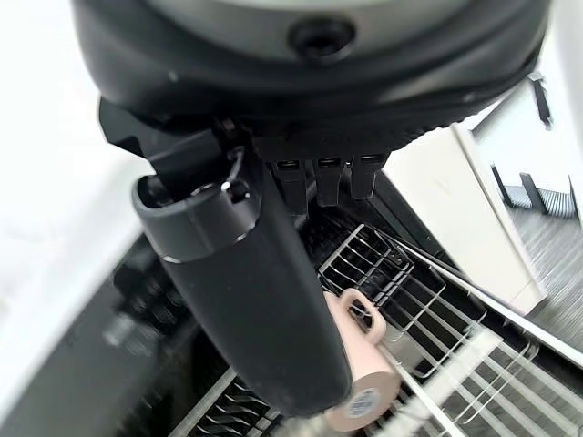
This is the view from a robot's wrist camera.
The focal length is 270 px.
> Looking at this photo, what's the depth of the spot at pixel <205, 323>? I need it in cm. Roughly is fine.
Around 7cm
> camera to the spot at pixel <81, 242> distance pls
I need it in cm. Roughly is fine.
Around 24cm
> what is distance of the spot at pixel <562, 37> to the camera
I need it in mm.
Around 276mm
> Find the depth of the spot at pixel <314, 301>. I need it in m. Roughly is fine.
Around 0.07m
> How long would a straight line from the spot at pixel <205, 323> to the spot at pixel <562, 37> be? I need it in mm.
Around 433mm
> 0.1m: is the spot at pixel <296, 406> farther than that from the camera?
No
